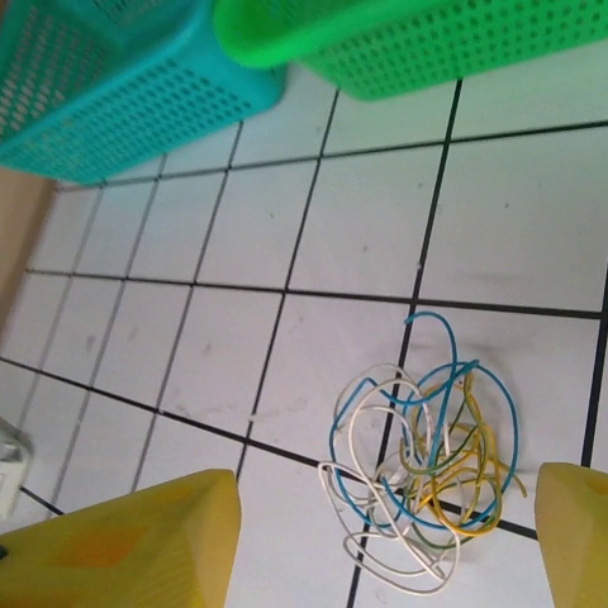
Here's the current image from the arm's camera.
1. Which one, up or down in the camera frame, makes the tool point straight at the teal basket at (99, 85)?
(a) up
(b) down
a
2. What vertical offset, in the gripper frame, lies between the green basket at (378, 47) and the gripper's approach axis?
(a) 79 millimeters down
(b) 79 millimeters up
b
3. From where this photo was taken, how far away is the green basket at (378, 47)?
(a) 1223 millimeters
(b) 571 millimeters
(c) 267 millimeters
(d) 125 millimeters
c
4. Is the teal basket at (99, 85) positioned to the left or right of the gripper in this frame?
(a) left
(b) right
a
